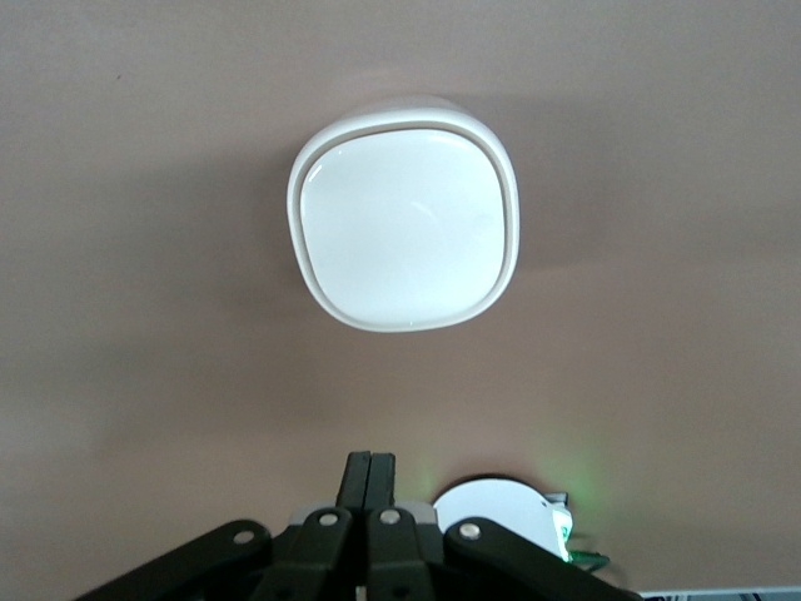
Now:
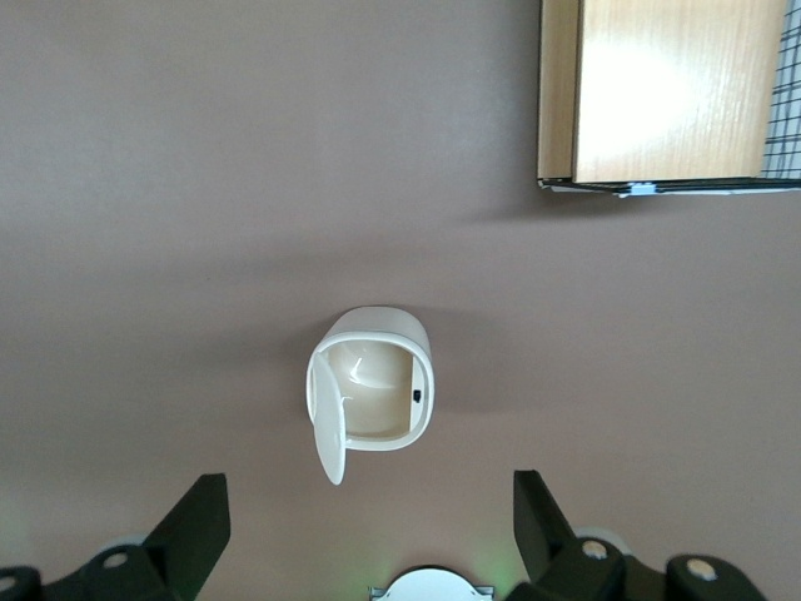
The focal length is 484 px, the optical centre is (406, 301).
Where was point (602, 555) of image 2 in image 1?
on the gripper
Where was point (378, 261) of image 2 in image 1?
[398, 12]
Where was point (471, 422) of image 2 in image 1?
[552, 282]
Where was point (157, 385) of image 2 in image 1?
[80, 259]
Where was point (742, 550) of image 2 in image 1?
out of view
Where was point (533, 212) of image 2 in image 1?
out of view
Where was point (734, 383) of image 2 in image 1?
out of view
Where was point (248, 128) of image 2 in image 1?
out of view
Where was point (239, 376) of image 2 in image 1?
[197, 236]
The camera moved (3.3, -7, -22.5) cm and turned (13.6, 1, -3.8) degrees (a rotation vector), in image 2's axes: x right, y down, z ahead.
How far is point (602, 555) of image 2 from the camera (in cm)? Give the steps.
Same point in image 1: it moves with the camera, so can't triangulate
Depth by eye ≈ 9.2 cm
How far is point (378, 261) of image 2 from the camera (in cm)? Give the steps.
Same point in image 1: (398, 12)
Lens distortion: small
Corrected for the turn = (398, 12) rotated by (-13.6, -1, 3.8) degrees = (404, 151)
Disparity in y = 151 − 261 = -110 px
Pixels from centre = 151 − 301 = -150 px
Depth = (focal length × move down − pixels from centre × move ahead) ÷ disparity = (484 × (-7) − (-150) × (-22.5)) ÷ (-110) = (-3388 − 3375) ÷ (-110) = -6763 ÷ (-110) = 61.5 cm
